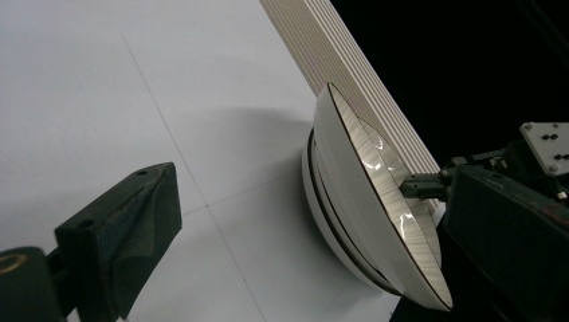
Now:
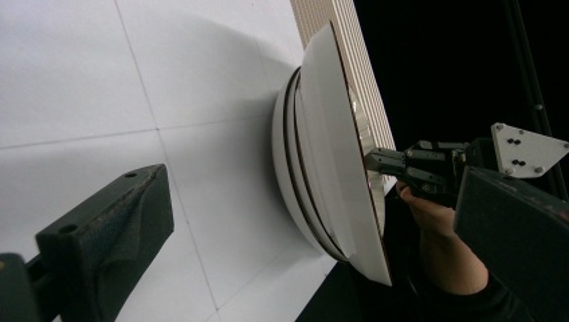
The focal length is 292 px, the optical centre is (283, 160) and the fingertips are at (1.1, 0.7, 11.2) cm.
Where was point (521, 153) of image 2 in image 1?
[561, 147]
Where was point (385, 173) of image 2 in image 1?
[427, 198]
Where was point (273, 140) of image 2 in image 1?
[306, 192]
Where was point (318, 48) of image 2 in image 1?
[320, 106]
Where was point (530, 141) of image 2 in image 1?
out of view
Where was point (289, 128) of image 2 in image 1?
[316, 178]
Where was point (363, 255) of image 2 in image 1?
[406, 282]
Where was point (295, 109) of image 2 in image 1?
[317, 160]
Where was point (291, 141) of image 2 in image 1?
[321, 189]
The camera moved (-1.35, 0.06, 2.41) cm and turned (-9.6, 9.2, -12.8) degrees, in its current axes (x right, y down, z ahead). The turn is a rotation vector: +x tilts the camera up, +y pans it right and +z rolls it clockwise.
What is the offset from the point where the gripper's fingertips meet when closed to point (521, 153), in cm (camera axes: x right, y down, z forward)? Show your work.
Same point in image 1: (561, 147)
Lens distortion: small
With the camera's turn undone = (561, 147) rotated by (9.6, -9.2, 12.8) degrees = (486, 153)
Disparity in x = 486 - 521 = -35 px
Pixels from centre = 486 - 283 = 203 px
Depth = (focal length * move right - pixels from centre * move ahead) / disparity = (292 * (-1.35) - 203 * 2.41) / (-35) = (-394.2 - 489.23) / (-35) = -883.43 / (-35) = 25.2 cm
Right of the camera ~ 20.8 cm
Down from the camera ~ -0.6 cm
From the fingertips = (right, down, depth) - fingertips = (20.8, -0.6, 25.2) - (1.1, 0.7, 11.2) = (19.7, -1.3, 14.0) cm
Between the fingers? no
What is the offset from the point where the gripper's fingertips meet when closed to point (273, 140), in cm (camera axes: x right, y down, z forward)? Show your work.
Same point in image 1: (306, 192)
Lens distortion: small
With the camera's turn undone = (306, 192) rotated by (9.6, -9.2, 12.8) degrees = (257, 142)
Disparity in x = 257 - 273 = -16 px
Pixels from centre = 257 - 283 = -26 px
Depth = (focal length * move right - pixels from centre * move ahead) / disparity = (292 * (-1.35) - (-26) * 2.41) / (-16) = (-394.2 - (-62.66)) / (-16) = -331.54 / (-16) = 20.7 cm
Right of the camera = (x - centre x) * depth / focal length = (273 - 283) * 20.7 / 292 = -0.7 cm
Down from the camera = (y - centre y) * depth / focal length = (140 - 160) * 20.7 / 292 = -1.4 cm
From the fingertips = (right, down, depth) - fingertips = (-0.7, -1.4, 20.7) - (1.1, 0.7, 11.2) = (-1.8, -2.1, 9.5) cm
Between the fingers? no
